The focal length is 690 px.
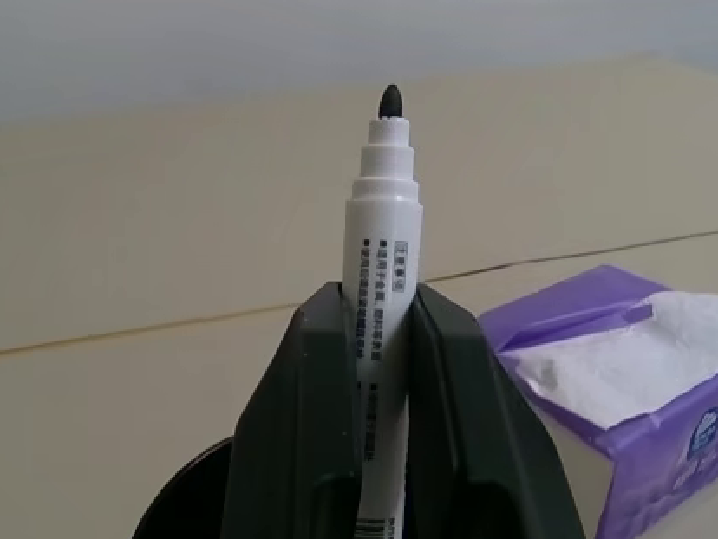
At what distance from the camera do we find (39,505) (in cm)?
28.5

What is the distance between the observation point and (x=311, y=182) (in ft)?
1.98

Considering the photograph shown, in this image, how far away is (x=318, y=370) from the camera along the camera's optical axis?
9.7 centimetres

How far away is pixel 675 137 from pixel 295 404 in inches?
26.83

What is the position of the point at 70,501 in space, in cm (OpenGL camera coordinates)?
(-12.4, -10.0, -28.6)

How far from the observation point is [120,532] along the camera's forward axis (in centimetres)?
27.3

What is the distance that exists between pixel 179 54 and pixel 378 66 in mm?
286

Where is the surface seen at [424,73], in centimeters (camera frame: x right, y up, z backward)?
(9.5, 29.2, -103.4)

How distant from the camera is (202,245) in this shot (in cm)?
50.2

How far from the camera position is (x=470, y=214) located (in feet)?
1.76

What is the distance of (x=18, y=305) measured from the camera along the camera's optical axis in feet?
1.42

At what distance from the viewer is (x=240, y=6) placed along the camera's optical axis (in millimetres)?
916

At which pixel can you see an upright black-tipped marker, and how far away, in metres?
(382,304), 0.121 metres

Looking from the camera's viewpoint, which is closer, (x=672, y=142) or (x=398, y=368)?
(x=398, y=368)

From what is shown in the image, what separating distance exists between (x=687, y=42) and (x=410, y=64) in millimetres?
522

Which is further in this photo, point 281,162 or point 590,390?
point 281,162

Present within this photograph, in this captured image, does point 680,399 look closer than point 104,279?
Yes

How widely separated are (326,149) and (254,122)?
143 millimetres
